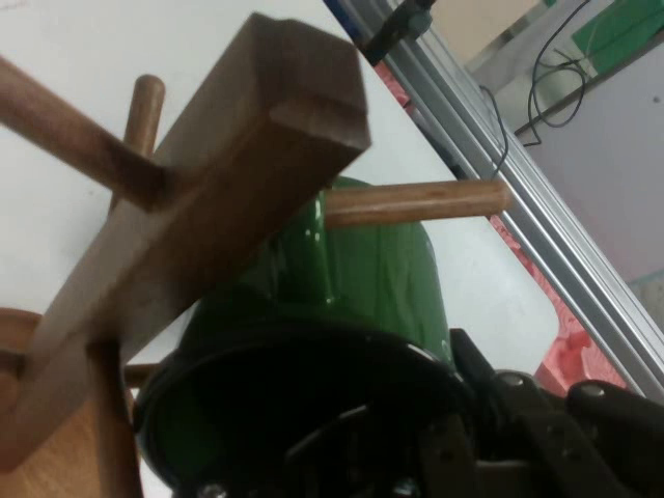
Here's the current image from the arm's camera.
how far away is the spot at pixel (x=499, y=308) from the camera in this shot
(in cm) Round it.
about 61 cm
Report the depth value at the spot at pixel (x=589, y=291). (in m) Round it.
about 0.86 m
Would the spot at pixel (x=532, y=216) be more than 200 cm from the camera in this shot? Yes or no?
no
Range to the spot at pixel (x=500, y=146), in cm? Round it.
about 83 cm
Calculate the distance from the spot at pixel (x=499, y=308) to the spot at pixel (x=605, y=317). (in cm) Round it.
about 33 cm
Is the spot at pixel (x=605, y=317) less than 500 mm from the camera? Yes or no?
no
